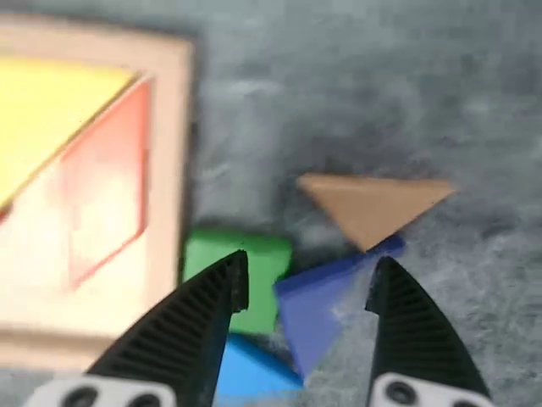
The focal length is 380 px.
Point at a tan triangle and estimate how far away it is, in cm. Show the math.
Pixel: (373, 204)
Edge pixels: (372, 246), (376, 177)
Size in the image = sqrt((376 - 372)^2 + (246 - 177)^2) = 69 px
Real size ≈ 2.4 cm
Depth = focal length * real size / size in the image = 380 * 2.4 / 69 = 13.2 cm
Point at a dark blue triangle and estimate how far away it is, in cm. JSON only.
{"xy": [318, 297], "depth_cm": 13.2}
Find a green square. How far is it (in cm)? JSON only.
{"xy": [263, 280], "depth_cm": 13.5}
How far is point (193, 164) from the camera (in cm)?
12.9
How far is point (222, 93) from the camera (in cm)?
12.0
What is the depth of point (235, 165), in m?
0.13
